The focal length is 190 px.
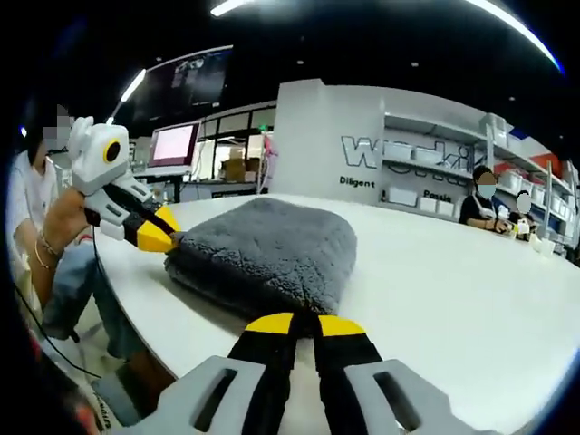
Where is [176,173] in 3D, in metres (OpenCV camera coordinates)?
(-0.513, -0.217, 0.642)

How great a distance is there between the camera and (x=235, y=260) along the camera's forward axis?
141 mm

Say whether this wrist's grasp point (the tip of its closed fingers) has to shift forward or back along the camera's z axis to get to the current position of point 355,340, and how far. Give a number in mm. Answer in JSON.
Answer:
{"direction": "back", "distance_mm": 54}

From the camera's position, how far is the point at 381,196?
8.244 feet

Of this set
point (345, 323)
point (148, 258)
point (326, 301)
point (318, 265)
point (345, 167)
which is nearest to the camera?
point (345, 323)

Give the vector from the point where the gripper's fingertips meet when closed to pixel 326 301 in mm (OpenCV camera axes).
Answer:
(6, -5, -5)

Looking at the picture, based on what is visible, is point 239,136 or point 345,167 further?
point 239,136

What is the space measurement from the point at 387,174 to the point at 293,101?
74.03 inches

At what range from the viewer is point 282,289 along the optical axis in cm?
12.6

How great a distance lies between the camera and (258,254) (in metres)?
0.151

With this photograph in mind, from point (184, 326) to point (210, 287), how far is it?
4.4cm

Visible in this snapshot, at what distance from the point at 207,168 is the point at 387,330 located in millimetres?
5094

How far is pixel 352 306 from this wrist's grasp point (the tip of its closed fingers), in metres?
0.066

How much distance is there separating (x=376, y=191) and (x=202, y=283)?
220.6 cm

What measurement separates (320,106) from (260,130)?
1503 mm

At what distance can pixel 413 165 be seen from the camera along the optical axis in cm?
227.9

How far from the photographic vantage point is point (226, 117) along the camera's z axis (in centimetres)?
386.5

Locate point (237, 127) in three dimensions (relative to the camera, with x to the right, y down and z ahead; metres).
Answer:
(-1.463, -2.280, 3.818)

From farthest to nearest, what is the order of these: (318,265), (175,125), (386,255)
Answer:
(175,125) → (386,255) → (318,265)

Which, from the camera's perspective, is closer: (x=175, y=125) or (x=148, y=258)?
(x=148, y=258)

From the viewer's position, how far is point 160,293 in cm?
14.8

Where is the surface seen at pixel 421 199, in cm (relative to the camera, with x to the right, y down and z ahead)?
(154.1, -34.1, 209.8)

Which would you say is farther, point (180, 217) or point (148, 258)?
point (180, 217)

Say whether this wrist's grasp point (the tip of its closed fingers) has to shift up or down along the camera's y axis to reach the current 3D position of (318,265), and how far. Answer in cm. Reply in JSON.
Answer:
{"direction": "up", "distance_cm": 2.4}

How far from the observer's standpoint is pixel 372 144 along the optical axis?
2517mm

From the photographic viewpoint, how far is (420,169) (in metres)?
2.294

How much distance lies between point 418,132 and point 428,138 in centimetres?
17.4
